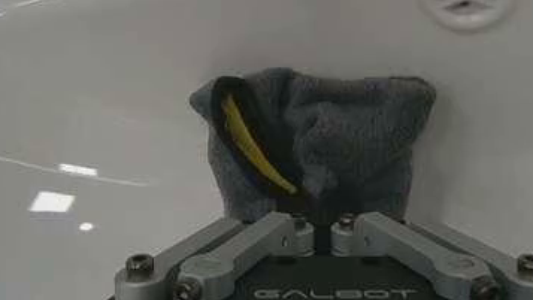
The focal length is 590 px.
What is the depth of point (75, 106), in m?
0.253
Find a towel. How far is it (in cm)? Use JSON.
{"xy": [317, 148], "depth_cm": 21.2}
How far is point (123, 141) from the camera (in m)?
0.251
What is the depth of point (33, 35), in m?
0.248
